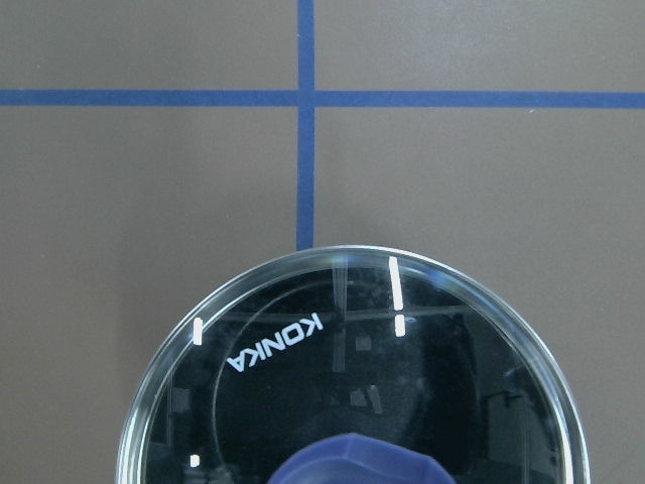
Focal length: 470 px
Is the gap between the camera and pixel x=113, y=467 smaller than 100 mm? no
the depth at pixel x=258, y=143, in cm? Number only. 28.3
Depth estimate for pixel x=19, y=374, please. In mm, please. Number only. 274
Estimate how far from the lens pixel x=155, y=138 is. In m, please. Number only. 0.284
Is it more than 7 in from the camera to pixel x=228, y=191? yes
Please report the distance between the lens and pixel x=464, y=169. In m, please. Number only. 0.282
